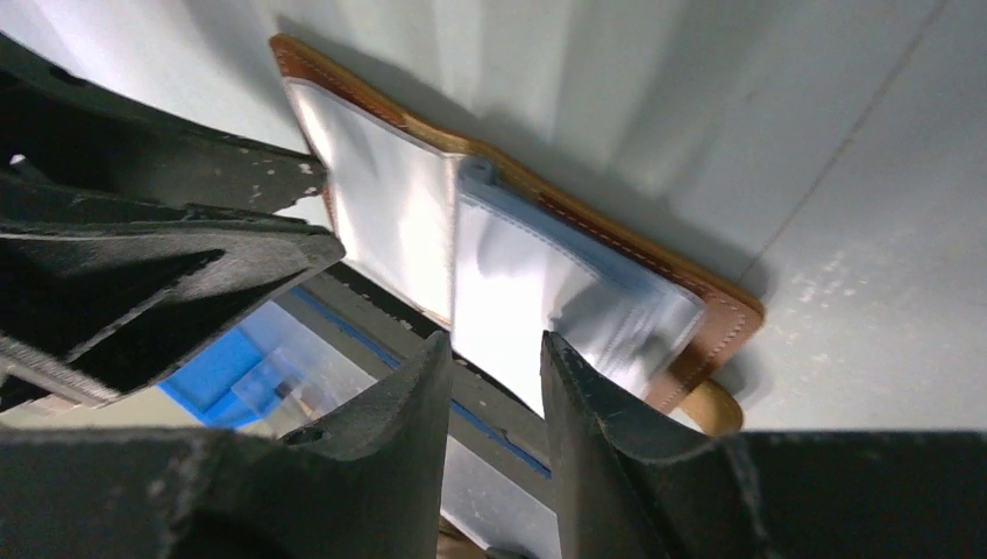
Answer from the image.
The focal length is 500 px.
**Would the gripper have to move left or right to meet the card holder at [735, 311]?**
For the card holder at [735, 311], it's right.

